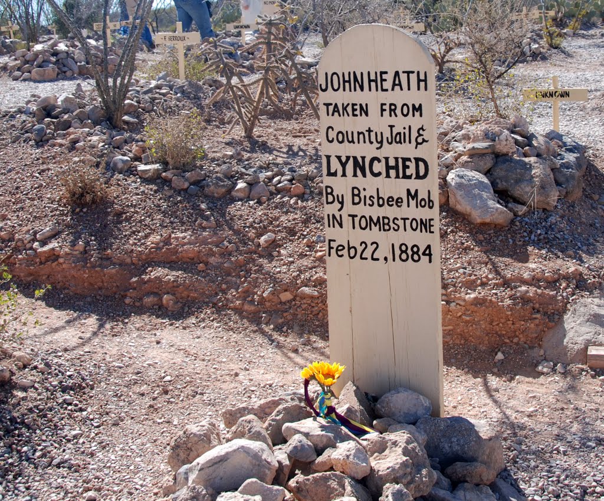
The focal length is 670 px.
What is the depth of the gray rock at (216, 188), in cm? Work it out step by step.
Edge pixels: (204, 186), (233, 186)
Actual size ~ 25.8 cm
Size in the image = 233 - 204 = 29 px
Depth = focal length * actual size / size in the image = 670 * 25.8 / 29 = 596.1 cm
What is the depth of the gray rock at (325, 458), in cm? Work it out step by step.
Edge pixels: (312, 471), (336, 448)
Actual size ~ 13.7 cm
Size in the image = sqrt((336 - 312)**2 + (471 - 448)**2) = 33 px
Depth = focal length * actual size / size in the image = 670 * 13.7 / 33 = 278.2 cm
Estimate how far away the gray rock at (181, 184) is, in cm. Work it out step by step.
Edge pixels: (171, 183), (189, 183)
Actual size ~ 16.9 cm
Size in the image = 189 - 171 = 18 px
Depth = focal length * actual size / size in the image = 670 * 16.9 / 18 = 629.1 cm
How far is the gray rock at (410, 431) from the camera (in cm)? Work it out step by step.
Edge pixels: (389, 426), (426, 441)
Actual size ~ 18.4 cm
Size in the image = sqrt((426 - 389)**2 + (441 - 426)**2) = 40 px
Depth = focal length * actual size / size in the image = 670 * 18.4 / 40 = 308.2 cm
